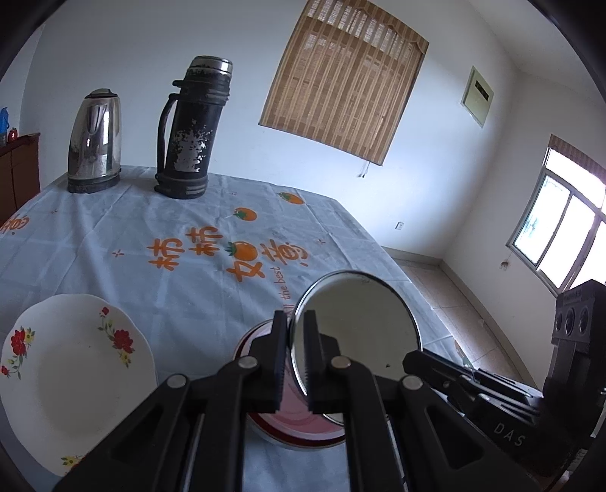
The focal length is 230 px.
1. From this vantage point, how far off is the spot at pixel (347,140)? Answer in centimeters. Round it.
175 cm
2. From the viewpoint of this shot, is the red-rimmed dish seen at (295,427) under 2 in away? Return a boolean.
False
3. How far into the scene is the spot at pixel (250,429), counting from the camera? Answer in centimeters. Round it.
16 cm
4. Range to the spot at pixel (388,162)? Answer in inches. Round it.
77 in
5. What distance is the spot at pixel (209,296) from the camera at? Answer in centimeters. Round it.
28 cm
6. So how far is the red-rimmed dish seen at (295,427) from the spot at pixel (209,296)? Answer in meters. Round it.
0.20 m
